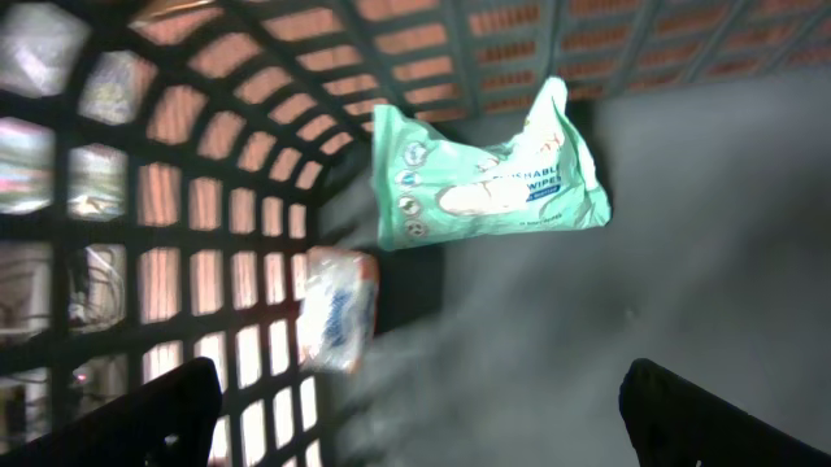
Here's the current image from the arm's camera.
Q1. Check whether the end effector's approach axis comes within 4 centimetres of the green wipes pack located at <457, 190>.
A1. yes

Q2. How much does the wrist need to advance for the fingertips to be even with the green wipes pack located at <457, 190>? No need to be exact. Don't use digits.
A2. thirteen centimetres

